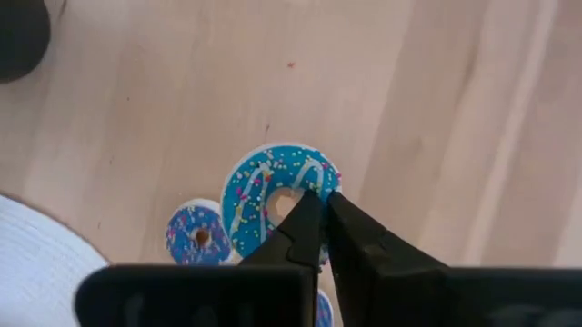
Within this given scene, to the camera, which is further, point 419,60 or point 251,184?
point 419,60

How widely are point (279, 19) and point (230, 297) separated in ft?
0.678

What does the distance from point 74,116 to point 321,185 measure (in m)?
0.202

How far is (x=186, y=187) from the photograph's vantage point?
20.8 centimetres

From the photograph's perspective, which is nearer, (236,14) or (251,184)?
(251,184)

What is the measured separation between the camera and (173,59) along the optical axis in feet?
0.682

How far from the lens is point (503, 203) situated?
0.669 ft

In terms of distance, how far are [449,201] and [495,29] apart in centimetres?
12.3

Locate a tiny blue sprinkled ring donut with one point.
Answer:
(272,196)

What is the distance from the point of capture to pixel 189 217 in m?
0.195

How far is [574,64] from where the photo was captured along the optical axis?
0.201m

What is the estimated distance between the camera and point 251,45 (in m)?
0.206

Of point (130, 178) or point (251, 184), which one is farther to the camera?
point (130, 178)

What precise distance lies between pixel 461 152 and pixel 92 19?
0.279 m

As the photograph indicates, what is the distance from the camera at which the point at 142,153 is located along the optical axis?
0.687 ft

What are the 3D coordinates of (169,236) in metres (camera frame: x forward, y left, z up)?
(0.196, 0.081, -0.049)

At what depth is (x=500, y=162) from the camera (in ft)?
0.668

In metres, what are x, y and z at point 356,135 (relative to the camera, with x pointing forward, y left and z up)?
(0.205, -0.047, 0.019)
